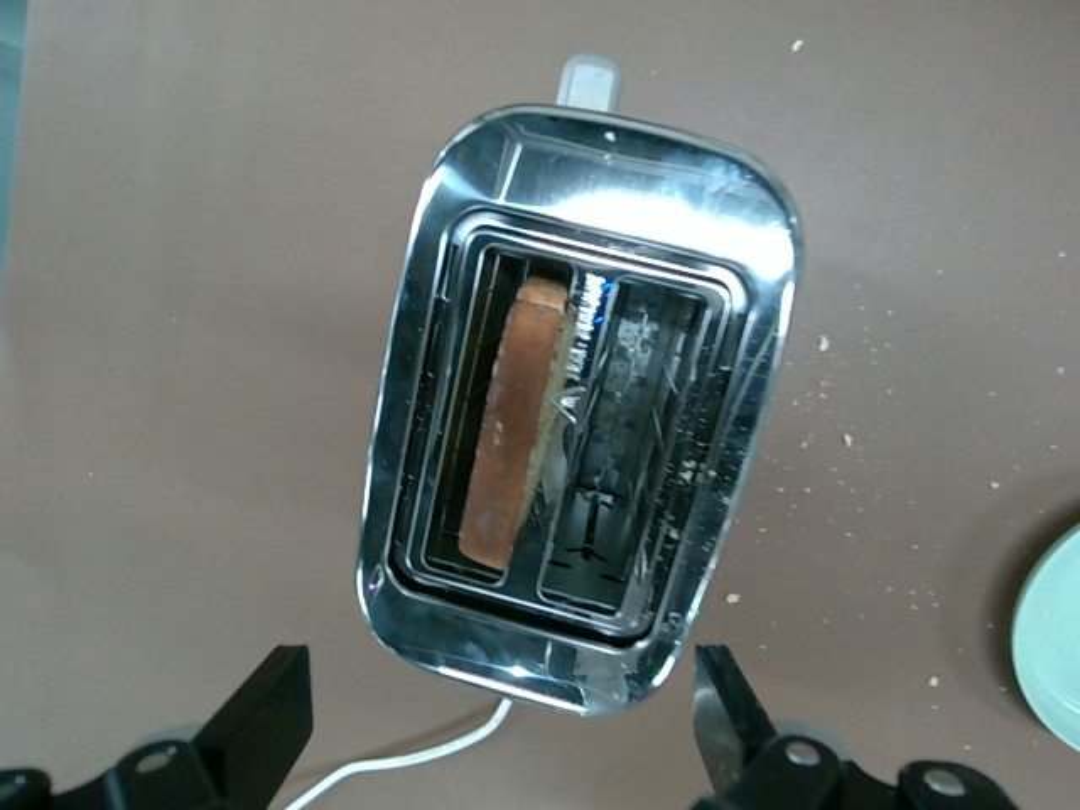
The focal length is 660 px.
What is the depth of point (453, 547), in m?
0.28
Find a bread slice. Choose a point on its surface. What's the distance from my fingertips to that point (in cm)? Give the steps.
Where the fingertips would meet: at (504, 659), depth ~ 16.4 cm
Bread slice: at (537, 336), depth ~ 22.2 cm
Ahead = object depth - fingertip depth = 22.2 - 16.4 = 5.8 cm
Right of the fingertips ~ 0.8 cm
Down from the fingertips ~ -8.8 cm
Straight-line distance = sqrt(ahead**2 + right**2 + down**2) = sqrt(5.8**2 + 0.8**2 + (-8.8)**2) = 10.6 cm
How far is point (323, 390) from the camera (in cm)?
46.6
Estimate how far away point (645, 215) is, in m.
0.24
